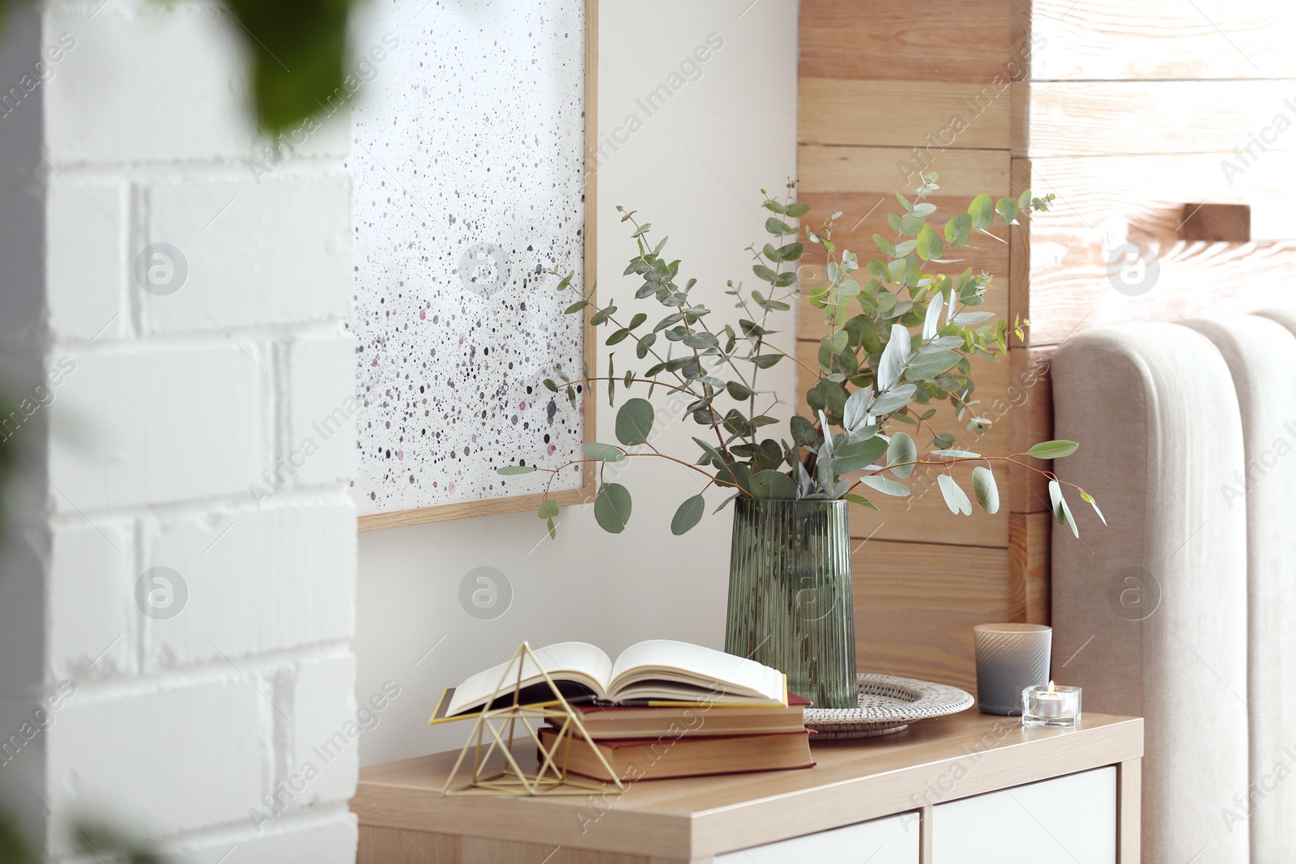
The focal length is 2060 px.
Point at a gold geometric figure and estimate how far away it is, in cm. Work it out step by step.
Position in the image: (505, 744)
Edges: (481, 712), (621, 792)
Apparent span = √((621 - 481)² + (792 - 712)²) = 161 px
Physical span ≈ 12.7 cm
Depth = focal length × physical span / apparent span = 2060 × 12.7 / 161 = 162.5 cm
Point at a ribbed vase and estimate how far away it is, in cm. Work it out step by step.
Position in the image: (795, 596)
Edges: (774, 503), (823, 708)
Apparent span = √((823 - 774)² + (708 - 503)²) = 211 px
Physical span ≈ 18.4 cm
Depth = focal length × physical span / apparent span = 2060 × 18.4 / 211 = 179.6 cm
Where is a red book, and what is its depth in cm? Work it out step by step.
Position in the image: (680, 755)
Edges: (546, 747), (807, 753)
Apparent span = √((807 - 546)² + (753 - 747)²) = 261 px
Physical span ≈ 21.0 cm
Depth = focal length × physical span / apparent span = 2060 × 21.0 / 261 = 165.7 cm
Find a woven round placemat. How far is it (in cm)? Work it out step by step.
Position in the image: (887, 708)
Edges: (807, 725), (969, 693)
Apparent span = √((969 - 807)² + (725 - 693)²) = 165 px
Physical span ≈ 14.3 cm
Depth = focal length × physical span / apparent span = 2060 × 14.3 / 165 = 178.5 cm
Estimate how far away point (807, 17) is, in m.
2.16
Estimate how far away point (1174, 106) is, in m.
2.15
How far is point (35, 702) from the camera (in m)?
1.18
